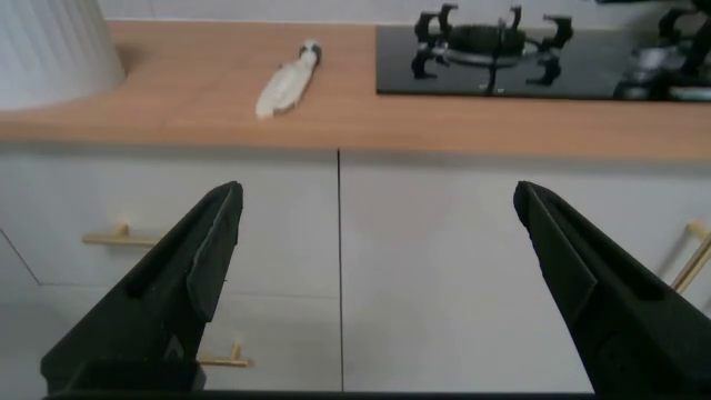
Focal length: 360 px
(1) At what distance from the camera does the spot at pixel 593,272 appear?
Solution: The camera is 8.7 centimeters from the spot at pixel 593,272.
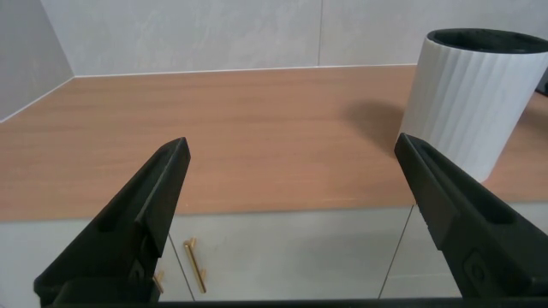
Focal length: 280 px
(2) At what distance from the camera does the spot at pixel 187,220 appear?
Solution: The camera is 41.5 centimeters from the spot at pixel 187,220.
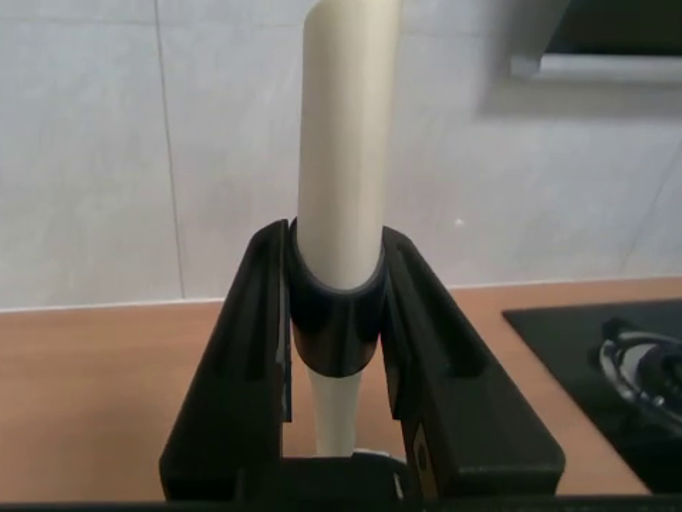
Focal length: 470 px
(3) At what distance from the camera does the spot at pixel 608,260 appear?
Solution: The camera is 96.2 centimeters from the spot at pixel 608,260.
